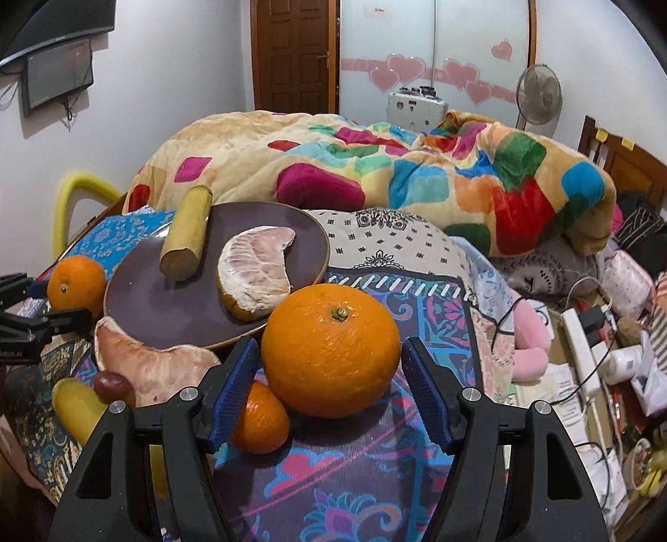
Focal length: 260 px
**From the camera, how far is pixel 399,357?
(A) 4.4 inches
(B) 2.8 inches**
(A) 4.4 inches

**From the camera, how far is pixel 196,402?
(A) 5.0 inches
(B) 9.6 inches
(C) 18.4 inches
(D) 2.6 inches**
(D) 2.6 inches

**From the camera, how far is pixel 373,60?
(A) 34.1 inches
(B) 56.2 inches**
(B) 56.2 inches

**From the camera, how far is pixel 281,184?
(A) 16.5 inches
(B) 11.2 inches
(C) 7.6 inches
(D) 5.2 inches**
(A) 16.5 inches

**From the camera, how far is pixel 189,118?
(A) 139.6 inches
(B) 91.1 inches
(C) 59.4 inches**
(C) 59.4 inches

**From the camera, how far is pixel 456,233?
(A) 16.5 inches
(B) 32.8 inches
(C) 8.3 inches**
(A) 16.5 inches

